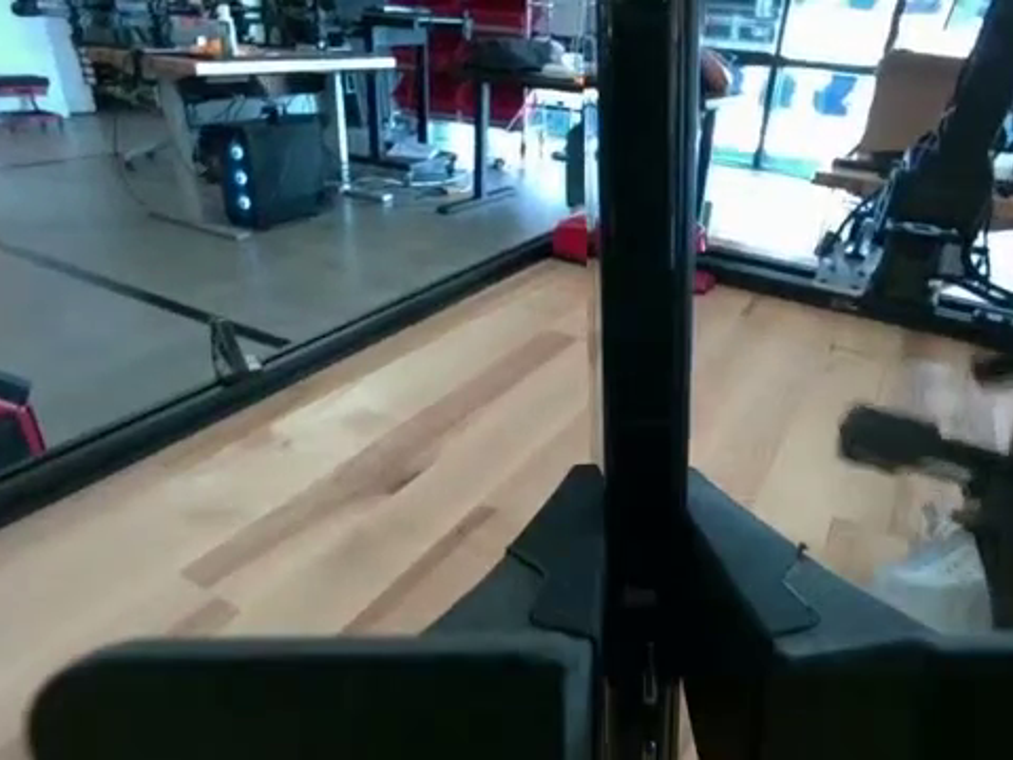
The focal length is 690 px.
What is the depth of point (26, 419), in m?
1.33
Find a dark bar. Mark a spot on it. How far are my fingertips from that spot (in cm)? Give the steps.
Where the fingertips would meet: pixel (637, 507), depth ≈ 11.0 cm
Dark bar: pixel (646, 30), depth ≈ 7.1 cm
Ahead = object depth − fingertip depth = 7.1 − 11.0 = -3.9 cm
Right of the fingertips ≈ -0.3 cm
Down from the fingertips ≈ -5.6 cm
Distance = √(ahead² + right² + down²) = √((-3.9)² + (-0.3)² + (-5.6)²) = 6.8 cm
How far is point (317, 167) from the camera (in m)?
3.52
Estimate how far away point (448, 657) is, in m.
0.04
